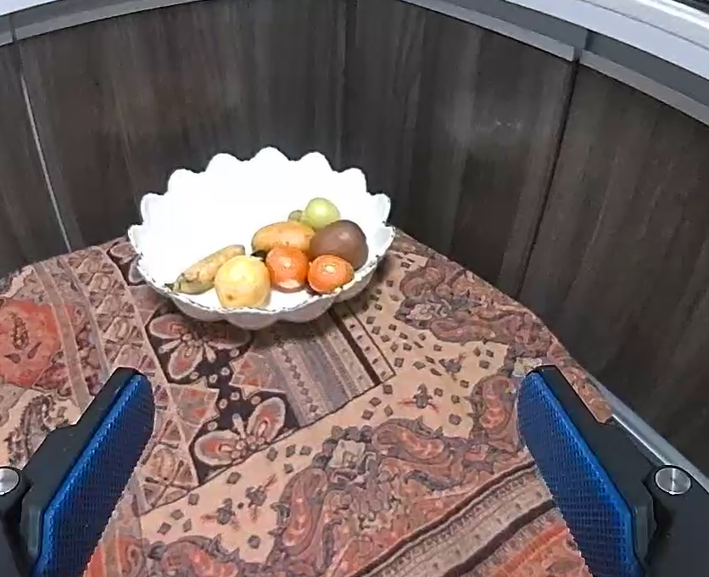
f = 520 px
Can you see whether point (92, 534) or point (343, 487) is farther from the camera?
Point (343, 487)
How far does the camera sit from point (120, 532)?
0.349 m
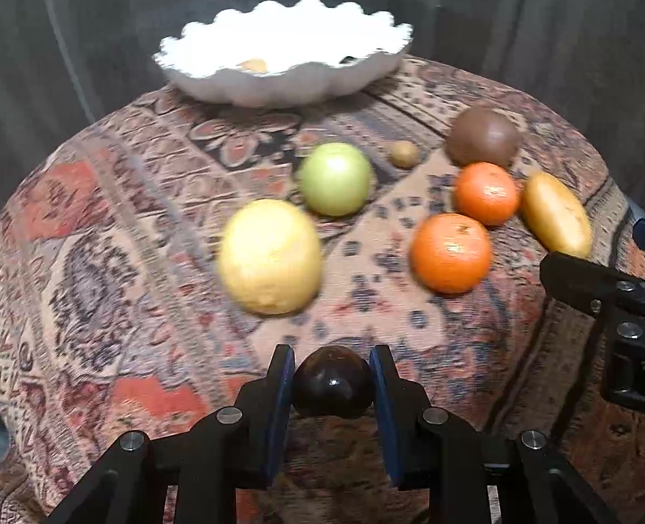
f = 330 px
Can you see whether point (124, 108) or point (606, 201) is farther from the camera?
Point (124, 108)
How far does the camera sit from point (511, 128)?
0.213 m
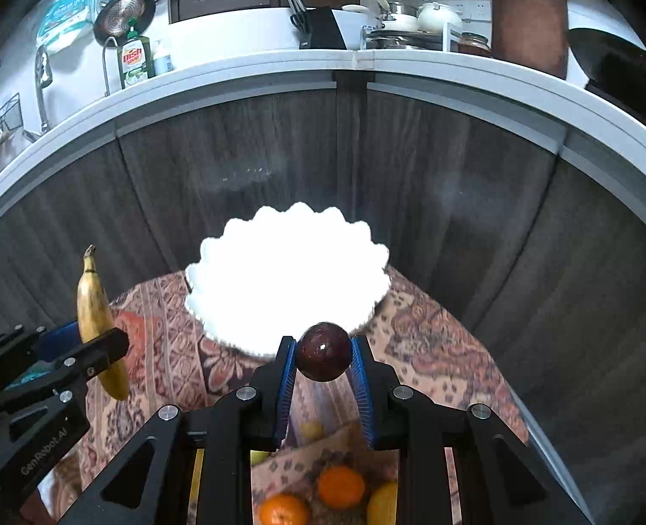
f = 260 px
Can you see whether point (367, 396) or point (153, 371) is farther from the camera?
Point (153, 371)
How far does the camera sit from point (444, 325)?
0.339 m
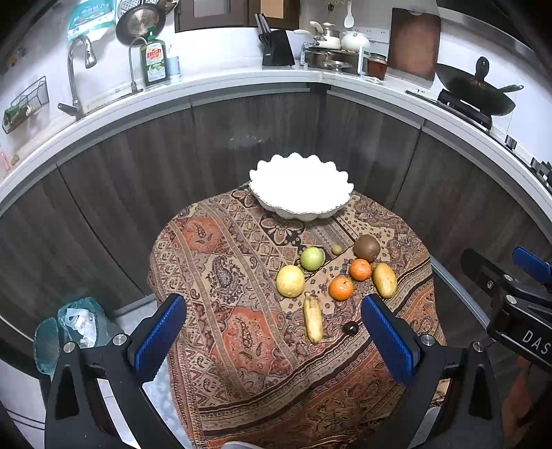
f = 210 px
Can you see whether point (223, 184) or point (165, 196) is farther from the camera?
Point (223, 184)
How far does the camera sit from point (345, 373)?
0.290 m
